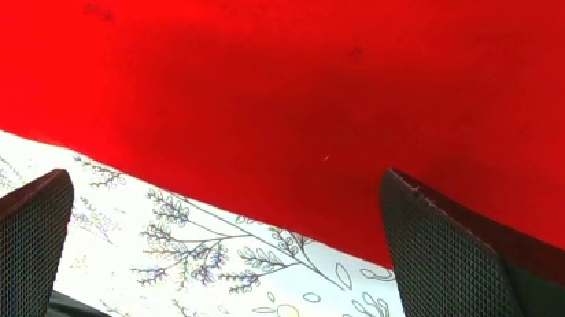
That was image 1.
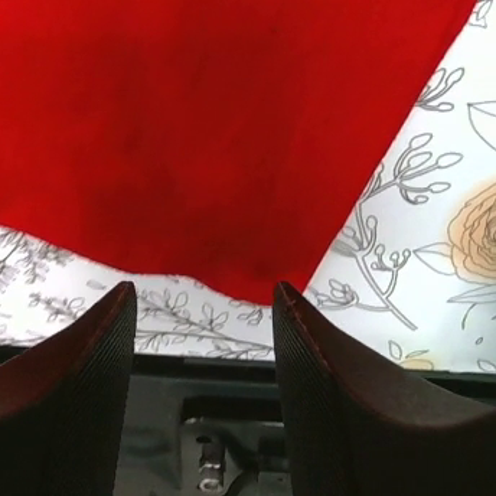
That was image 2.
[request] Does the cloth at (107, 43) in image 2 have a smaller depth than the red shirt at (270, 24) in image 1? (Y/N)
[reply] Y
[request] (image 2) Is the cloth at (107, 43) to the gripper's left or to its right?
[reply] left
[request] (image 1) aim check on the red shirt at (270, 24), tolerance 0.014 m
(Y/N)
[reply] N
